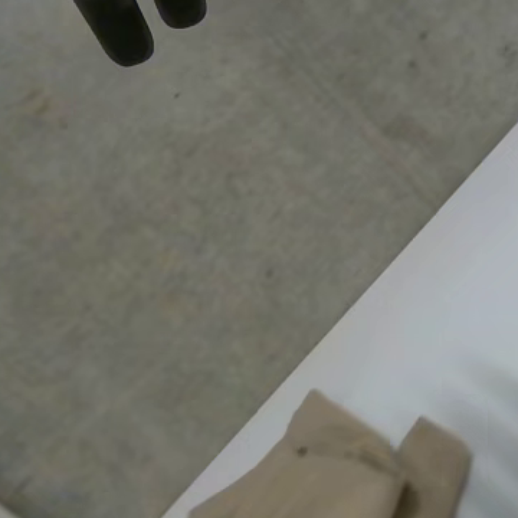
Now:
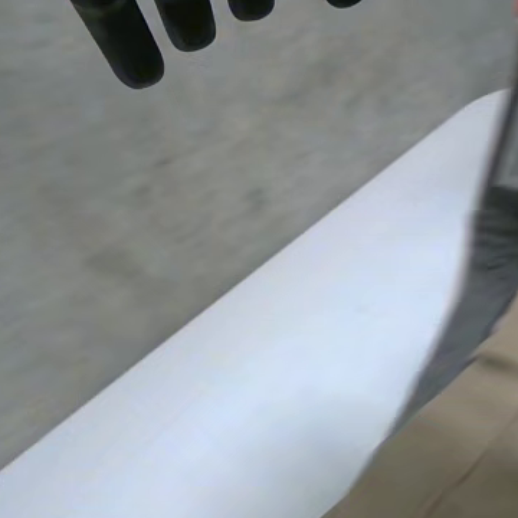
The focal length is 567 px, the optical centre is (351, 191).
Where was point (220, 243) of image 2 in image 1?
[486, 98]
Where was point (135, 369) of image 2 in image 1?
[440, 212]
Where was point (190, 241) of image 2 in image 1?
[460, 100]
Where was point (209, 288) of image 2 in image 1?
[484, 139]
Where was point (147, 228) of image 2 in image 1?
[423, 95]
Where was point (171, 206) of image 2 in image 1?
[438, 73]
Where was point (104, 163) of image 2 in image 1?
[378, 46]
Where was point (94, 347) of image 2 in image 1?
[404, 199]
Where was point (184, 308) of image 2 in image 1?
[467, 159]
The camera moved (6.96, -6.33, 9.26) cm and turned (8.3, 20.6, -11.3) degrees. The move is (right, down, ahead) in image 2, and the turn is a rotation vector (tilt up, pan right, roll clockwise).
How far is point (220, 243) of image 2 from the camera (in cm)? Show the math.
In image 1: (486, 98)
Lens distortion: small
With the camera's turn undone = (486, 98) rotated by (-8.3, -20.6, 11.3) degrees = (287, 190)
Parallax in x = 287 - 220 = 67 px
Pixels from centre = 287 - 351 = -64 px
Depth = (focal length * move right - pixels from centre * move ahead) / parallax = (567 * 6.96 - (-64) * 9.26) / 67 = (3946.32 - (-592.64)) / 67 = 4538.96 / 67 = 67.7 cm
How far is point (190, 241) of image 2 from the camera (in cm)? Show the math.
In image 1: (460, 100)
Lens distortion: small
With the camera's turn undone = (460, 100) rotated by (-8.3, -20.6, 11.3) degrees = (262, 186)
Parallax in x = 262 - 190 = 72 px
Pixels from centre = 262 - 351 = -89 px
Depth = (focal length * move right - pixels from centre * move ahead) / parallax = (567 * 6.96 - (-89) * 9.26) / 72 = (3946.32 - (-824.14)) / 72 = 4770.46 / 72 = 66.3 cm
